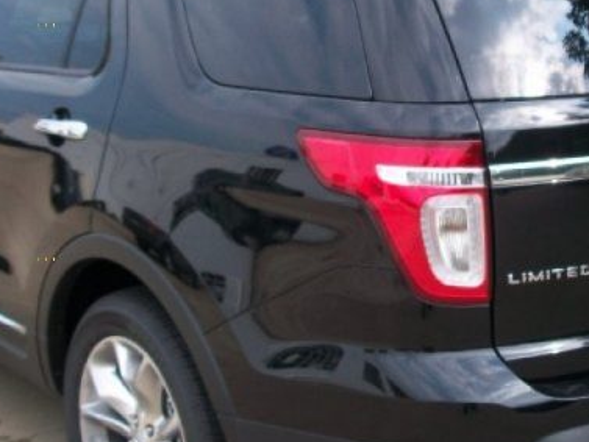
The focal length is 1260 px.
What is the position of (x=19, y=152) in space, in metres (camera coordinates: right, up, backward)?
(-0.82, 0.21, -3.81)

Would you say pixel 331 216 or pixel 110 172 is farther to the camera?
pixel 110 172

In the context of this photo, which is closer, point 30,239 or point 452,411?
point 452,411

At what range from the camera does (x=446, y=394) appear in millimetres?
2680

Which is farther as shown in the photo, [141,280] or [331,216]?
[141,280]

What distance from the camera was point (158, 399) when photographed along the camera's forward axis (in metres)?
3.36

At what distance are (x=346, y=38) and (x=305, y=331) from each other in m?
0.67

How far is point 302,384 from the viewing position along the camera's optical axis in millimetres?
2871

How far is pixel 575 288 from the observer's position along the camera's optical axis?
278cm

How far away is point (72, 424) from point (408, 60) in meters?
1.59

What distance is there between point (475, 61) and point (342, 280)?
0.57 m

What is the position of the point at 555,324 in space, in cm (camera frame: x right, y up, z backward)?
(58, -23, -277)

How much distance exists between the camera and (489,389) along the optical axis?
2683 millimetres

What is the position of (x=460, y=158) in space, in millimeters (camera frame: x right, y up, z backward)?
(353, 133, -2668)

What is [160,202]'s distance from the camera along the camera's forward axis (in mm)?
3194

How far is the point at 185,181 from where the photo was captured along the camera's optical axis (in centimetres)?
313

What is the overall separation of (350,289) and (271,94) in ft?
1.76

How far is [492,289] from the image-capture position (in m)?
2.70

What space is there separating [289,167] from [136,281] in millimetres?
787

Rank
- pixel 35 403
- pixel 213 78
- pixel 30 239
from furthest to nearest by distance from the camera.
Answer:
pixel 35 403
pixel 30 239
pixel 213 78

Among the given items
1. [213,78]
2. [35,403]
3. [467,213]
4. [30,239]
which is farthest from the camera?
[35,403]

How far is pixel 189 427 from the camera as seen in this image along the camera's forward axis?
10.4 ft

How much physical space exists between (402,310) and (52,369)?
4.94 feet
